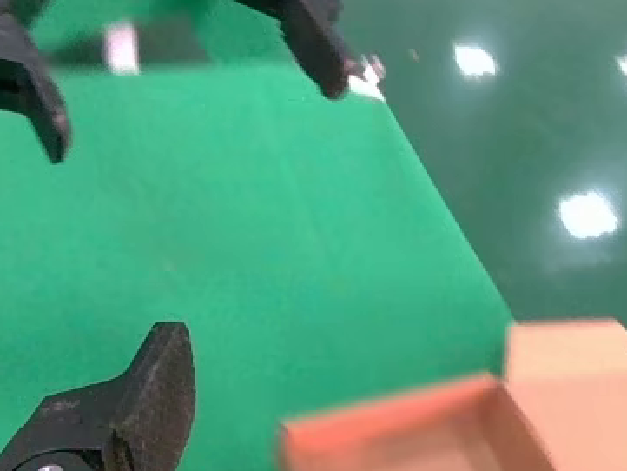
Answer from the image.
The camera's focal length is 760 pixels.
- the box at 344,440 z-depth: 0.546 m.
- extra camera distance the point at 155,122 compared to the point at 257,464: 0.276 m.
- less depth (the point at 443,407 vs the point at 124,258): The point at 443,407.
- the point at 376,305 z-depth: 0.676 m.
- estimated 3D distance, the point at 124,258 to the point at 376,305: 0.223 m.
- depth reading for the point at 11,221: 0.692 m.
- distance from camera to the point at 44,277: 0.650 m.
